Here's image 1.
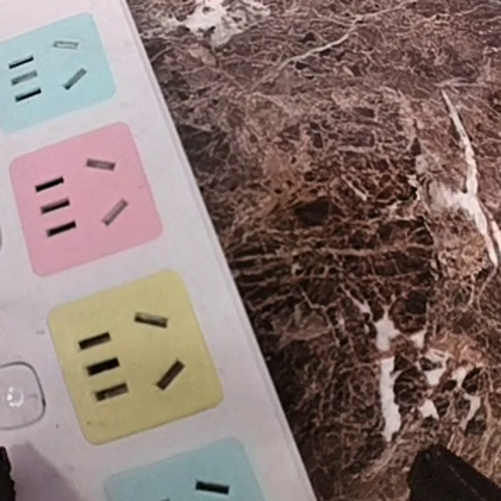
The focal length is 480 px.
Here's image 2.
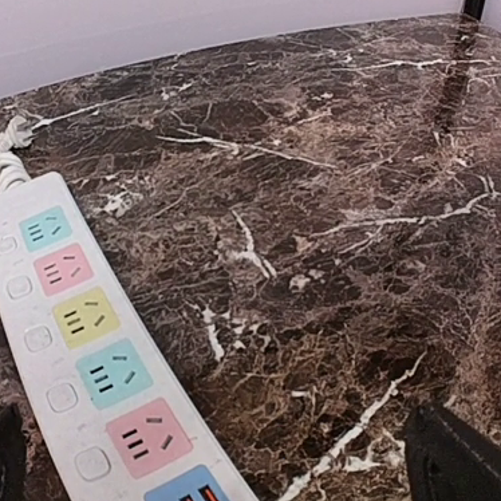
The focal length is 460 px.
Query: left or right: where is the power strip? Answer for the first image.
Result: left
